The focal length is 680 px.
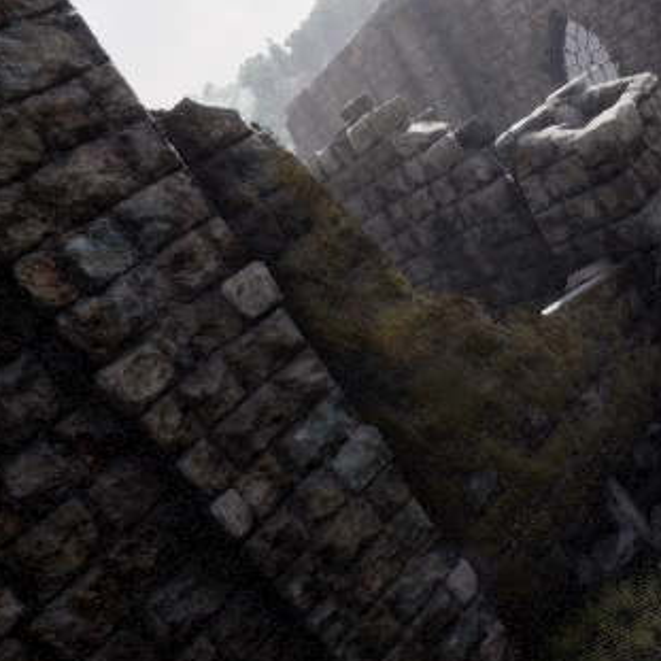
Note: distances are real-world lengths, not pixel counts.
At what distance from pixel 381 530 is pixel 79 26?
3.84m

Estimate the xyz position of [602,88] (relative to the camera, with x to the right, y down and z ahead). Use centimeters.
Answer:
(325, -283, 819)

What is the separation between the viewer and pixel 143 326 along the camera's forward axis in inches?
179

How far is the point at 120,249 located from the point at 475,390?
3190mm

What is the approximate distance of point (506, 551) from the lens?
6005 millimetres

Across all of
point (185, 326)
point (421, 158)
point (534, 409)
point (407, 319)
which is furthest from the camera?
point (421, 158)

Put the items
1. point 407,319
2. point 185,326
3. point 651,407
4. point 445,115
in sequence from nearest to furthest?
1. point 185,326
2. point 407,319
3. point 651,407
4. point 445,115

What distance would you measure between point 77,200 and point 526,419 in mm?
4217

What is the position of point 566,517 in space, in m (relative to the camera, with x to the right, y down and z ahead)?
(2.40, 1.89, 6.46)

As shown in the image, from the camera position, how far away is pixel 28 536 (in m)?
4.26

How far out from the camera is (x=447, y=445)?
5.85 meters

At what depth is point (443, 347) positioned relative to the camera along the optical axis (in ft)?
19.8

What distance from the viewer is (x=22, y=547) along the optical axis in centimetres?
423

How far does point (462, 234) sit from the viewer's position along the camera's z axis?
32.4ft

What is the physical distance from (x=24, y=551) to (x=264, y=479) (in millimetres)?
1483

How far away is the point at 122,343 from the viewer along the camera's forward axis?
445 centimetres

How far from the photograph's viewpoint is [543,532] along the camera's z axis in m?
6.21

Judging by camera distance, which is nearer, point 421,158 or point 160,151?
point 160,151

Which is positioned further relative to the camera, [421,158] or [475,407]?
[421,158]

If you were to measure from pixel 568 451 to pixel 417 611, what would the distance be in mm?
2508

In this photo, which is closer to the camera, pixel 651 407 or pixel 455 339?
pixel 455 339

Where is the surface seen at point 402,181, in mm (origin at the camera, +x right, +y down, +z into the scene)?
(1100, -2088, 10189)

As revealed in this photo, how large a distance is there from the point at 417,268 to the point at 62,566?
7.69m
